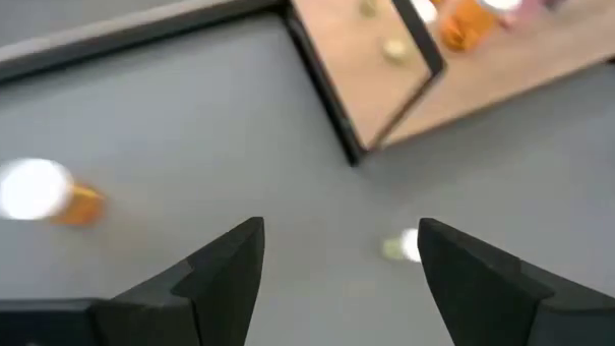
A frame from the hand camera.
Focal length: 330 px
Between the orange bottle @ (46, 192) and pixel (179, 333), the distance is 24.6 centimeters.
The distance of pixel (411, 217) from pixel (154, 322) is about 32.0 centimeters.
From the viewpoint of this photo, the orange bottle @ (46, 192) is 23.5 centimeters away.
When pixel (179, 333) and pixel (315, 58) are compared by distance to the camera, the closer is pixel (179, 333).
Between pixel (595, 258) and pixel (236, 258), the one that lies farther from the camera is pixel (595, 258).
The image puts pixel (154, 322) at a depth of 4.6 centimeters.
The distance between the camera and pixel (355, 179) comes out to 34.0 centimeters.
